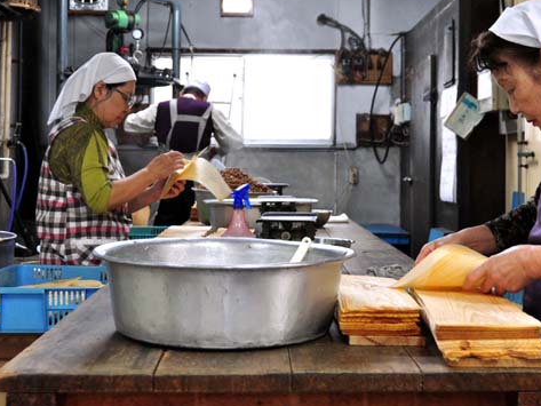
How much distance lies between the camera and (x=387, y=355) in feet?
3.91

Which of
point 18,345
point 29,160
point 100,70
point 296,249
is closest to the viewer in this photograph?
point 296,249

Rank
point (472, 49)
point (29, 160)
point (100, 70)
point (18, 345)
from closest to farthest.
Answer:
1. point (472, 49)
2. point (18, 345)
3. point (100, 70)
4. point (29, 160)

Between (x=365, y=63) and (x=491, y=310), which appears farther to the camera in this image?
(x=365, y=63)

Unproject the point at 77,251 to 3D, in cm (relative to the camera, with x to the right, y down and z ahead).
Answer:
(-74, 19, 284)

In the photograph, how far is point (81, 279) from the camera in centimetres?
264

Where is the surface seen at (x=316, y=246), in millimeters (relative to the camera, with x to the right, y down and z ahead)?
(91, 86, 1441)

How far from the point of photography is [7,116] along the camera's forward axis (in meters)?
6.63

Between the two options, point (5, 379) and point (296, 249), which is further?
point (296, 249)

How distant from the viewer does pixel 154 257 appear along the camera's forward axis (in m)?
1.46

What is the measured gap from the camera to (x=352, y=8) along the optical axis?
24.7 feet

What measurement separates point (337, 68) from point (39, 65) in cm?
296

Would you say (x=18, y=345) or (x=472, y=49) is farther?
(x=18, y=345)

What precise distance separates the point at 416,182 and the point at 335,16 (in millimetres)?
2061

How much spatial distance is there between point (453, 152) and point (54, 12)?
4.49 metres

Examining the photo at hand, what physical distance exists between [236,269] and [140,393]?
243 millimetres

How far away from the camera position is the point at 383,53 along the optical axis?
7.51m

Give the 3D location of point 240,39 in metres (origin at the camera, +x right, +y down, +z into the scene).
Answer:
(-0.31, -1.69, 7.51)

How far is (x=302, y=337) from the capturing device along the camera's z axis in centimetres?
124

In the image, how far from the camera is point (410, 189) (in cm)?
706

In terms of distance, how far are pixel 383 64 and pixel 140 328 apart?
261 inches

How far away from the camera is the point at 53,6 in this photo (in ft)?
24.6

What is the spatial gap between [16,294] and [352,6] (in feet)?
19.6
